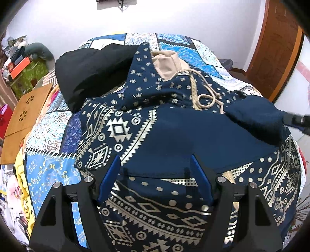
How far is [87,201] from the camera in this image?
0.168 ft

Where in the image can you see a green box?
[29, 73]

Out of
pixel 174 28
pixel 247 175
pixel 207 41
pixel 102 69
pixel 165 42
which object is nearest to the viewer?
pixel 247 175

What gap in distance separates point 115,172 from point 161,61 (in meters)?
0.278

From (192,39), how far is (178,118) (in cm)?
68.0

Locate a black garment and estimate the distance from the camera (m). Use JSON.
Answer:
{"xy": [93, 69], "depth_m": 0.228}

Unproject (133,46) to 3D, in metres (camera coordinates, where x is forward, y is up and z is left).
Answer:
(0.254, 0.201, 0.057)

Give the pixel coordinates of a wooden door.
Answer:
[277,44]

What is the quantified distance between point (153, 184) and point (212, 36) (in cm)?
173.9

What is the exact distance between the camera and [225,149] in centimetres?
16.2

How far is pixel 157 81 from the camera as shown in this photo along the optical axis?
25.9 cm

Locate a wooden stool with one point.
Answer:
(25, 110)

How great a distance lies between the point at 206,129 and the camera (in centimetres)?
18.7

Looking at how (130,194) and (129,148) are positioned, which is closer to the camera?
(130,194)

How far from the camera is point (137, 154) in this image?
15.9cm

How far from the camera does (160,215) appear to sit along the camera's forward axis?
109mm

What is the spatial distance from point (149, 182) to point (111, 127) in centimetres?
9.3

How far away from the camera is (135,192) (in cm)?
13.0

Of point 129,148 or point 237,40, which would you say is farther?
point 237,40

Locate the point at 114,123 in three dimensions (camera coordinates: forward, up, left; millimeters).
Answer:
(165, 2, 60)

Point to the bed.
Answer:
[48, 165]

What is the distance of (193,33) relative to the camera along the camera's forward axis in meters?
1.080

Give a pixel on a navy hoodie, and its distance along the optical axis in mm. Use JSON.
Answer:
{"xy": [174, 136], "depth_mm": 172}
